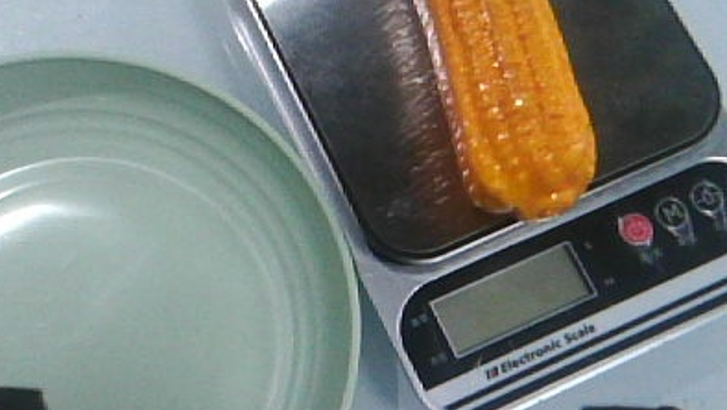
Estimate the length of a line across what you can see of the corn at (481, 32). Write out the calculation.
Real size ≈ 3.8 cm
Endpoints: (430, 47), (553, 12)
Apparent size = √((553 - 430)² + (47 - 12)²) = 128 px
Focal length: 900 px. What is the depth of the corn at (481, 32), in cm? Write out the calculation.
Depth = focal length × real size / apparent size = 900 × 3.8 / 128 = 26.7 cm
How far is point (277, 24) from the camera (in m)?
0.311
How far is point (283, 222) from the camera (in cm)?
31.4
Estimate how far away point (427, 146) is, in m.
0.302
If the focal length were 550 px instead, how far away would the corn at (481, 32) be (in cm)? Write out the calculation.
Depth = focal length × real size / apparent size = 550 × 3.8 / 128 = 16.3 cm
